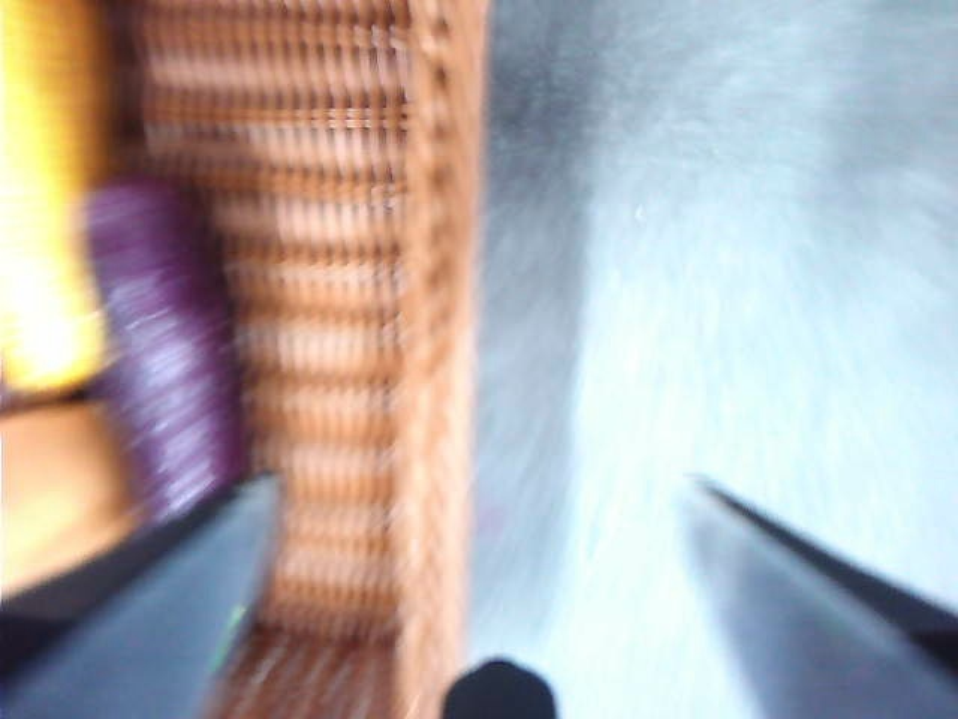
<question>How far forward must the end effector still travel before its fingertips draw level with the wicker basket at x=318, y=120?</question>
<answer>4.4 in.</answer>
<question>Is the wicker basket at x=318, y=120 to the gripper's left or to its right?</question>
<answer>Left.</answer>
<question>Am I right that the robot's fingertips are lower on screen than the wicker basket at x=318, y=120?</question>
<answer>Yes.</answer>
